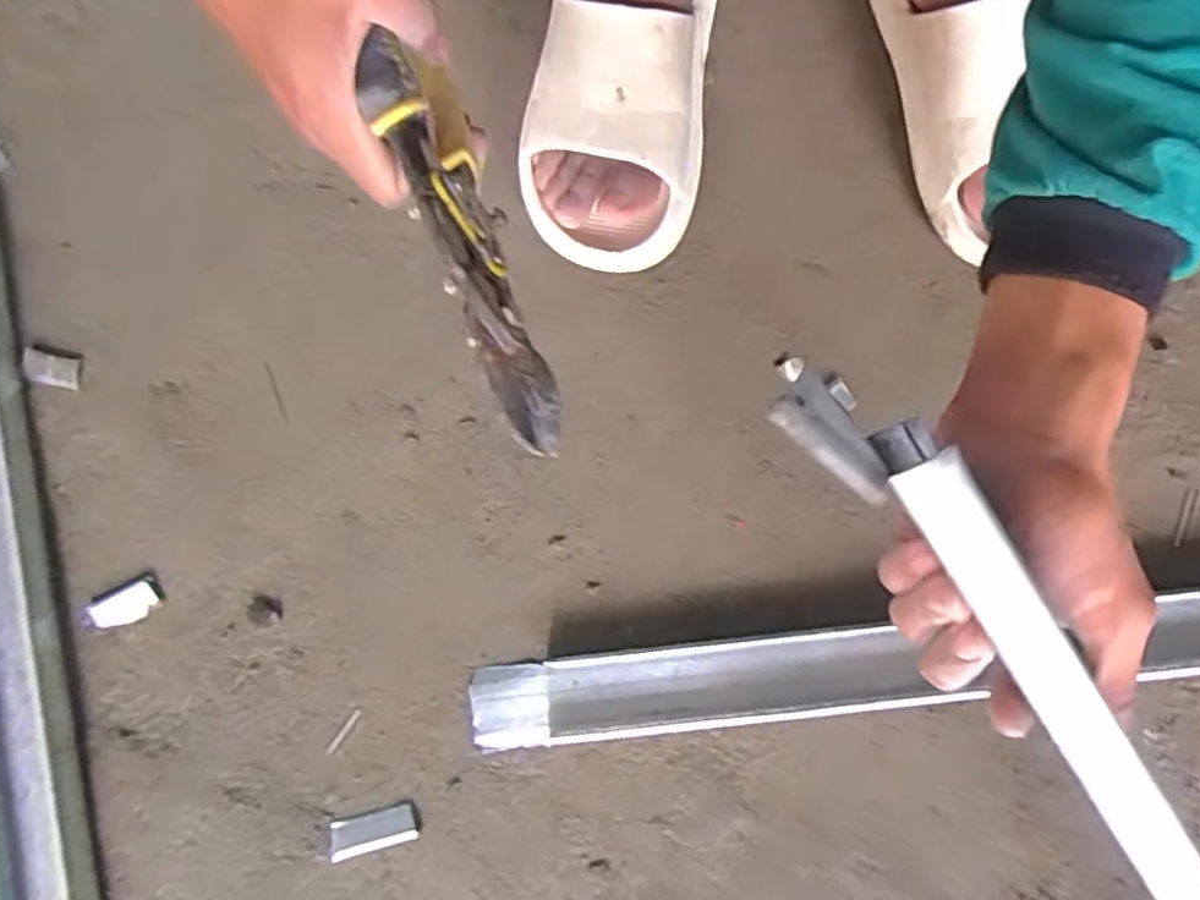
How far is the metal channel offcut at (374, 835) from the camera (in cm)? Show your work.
Edges: (329, 844), (420, 817)
Actual size ≈ 5.7 cm
Size in pixels = sqrt((420 - 329)^2 + (844 - 817)^2) = 95 px
Focal length ≈ 770 px
Distance from the camera = focal length * actual size / size in pixels = 770 * 5.7 / 95 = 46.2 cm
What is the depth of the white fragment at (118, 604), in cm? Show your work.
Edges: (85, 625), (162, 586)
Actual size ≈ 5.4 cm
Size in pixels = sqrt((162 - 85)^2 + (625 - 586)^2) = 86 px
Distance from the camera = focal length * actual size / size in pixels = 770 * 5.4 / 86 = 48.3 cm
